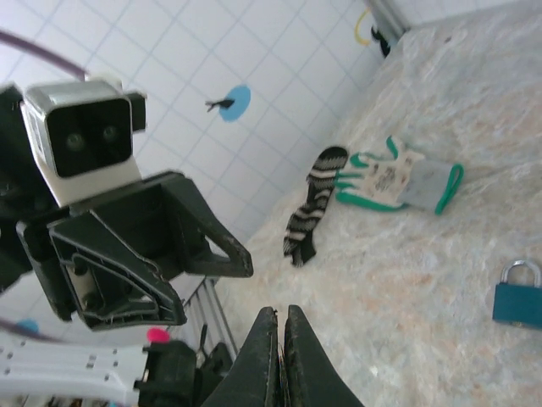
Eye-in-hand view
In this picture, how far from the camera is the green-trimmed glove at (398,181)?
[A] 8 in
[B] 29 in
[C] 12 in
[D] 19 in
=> D
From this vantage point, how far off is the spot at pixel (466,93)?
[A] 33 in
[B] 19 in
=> B
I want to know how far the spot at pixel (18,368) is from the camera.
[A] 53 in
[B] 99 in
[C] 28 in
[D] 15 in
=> D
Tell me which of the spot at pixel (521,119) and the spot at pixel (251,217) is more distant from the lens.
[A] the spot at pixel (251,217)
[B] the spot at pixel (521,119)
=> A
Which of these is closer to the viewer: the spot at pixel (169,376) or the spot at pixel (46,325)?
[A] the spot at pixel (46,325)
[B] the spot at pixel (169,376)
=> B
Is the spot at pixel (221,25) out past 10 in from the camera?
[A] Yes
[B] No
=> A
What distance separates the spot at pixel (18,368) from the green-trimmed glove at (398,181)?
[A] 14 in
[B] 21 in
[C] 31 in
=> B
